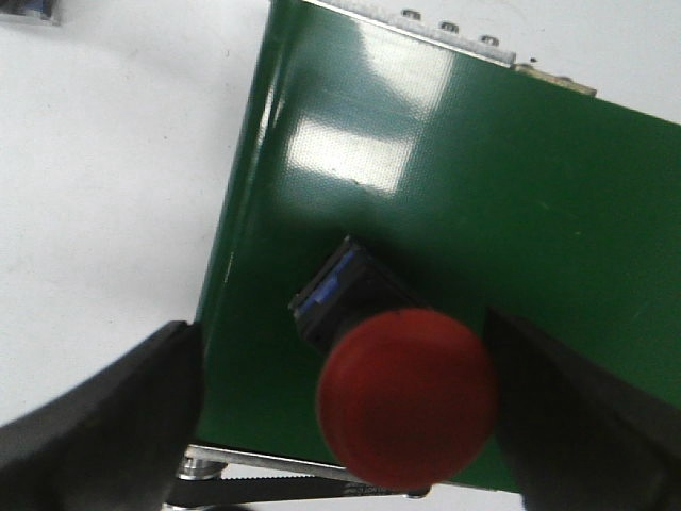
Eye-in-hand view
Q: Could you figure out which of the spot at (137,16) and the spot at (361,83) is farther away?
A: The spot at (137,16)
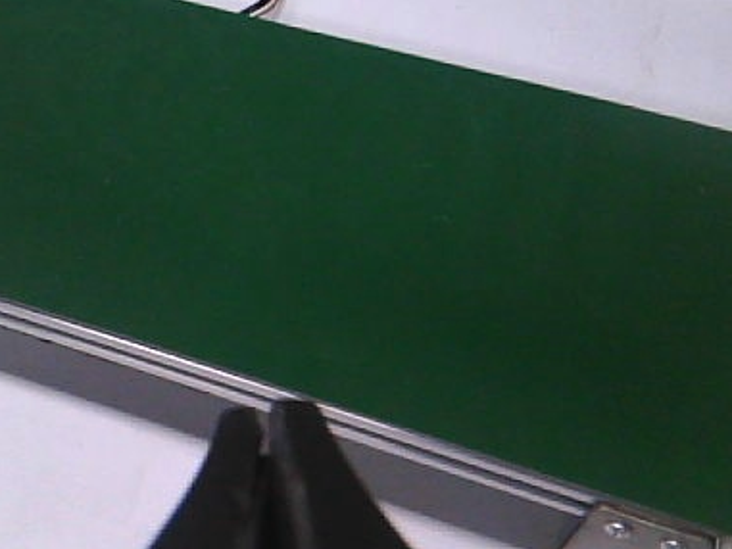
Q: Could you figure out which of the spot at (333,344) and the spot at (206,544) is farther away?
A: The spot at (333,344)
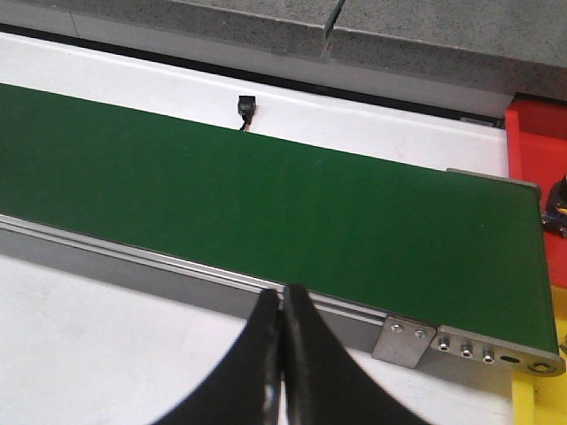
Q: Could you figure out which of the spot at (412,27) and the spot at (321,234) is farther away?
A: The spot at (412,27)
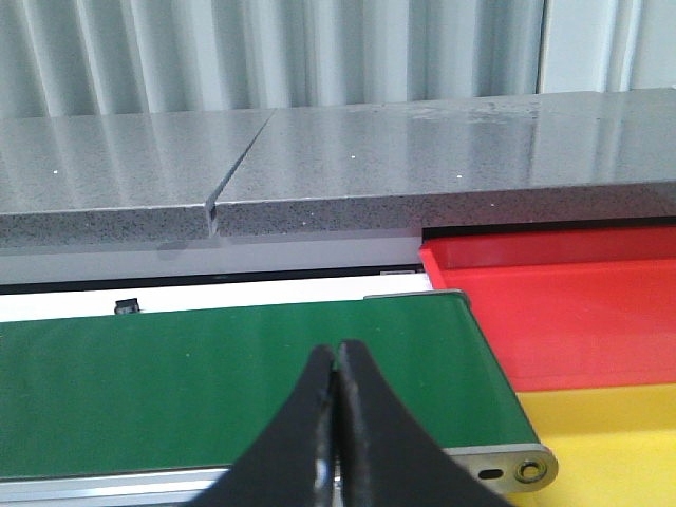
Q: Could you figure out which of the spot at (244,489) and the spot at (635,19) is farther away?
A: The spot at (635,19)
